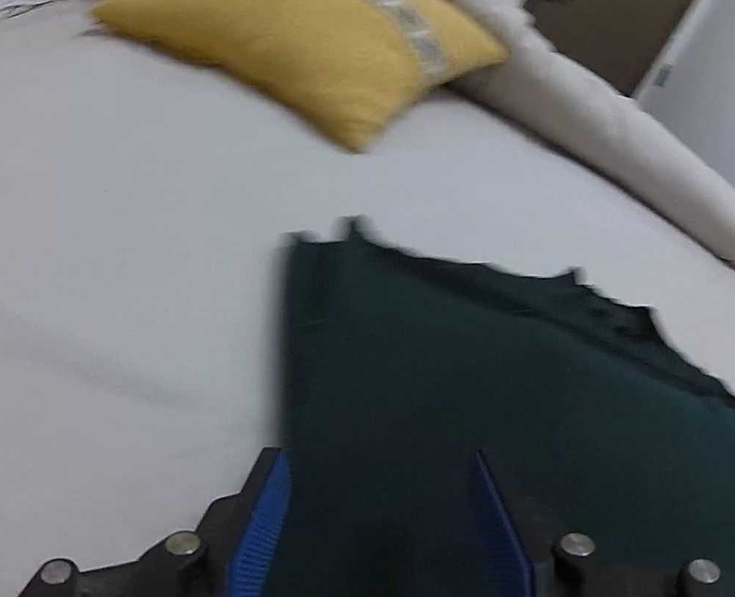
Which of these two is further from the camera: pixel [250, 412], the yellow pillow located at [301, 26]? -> The yellow pillow located at [301, 26]
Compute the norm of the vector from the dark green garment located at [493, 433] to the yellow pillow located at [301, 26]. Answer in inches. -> 15.4 inches
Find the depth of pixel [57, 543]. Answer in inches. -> 4.1 inches
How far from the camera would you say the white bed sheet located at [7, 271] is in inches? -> 6.4 inches
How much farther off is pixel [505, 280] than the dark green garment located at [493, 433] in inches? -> 3.8 inches
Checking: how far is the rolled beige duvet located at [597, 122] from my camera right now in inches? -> 23.5 inches
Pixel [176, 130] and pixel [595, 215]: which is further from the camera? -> Pixel [595, 215]
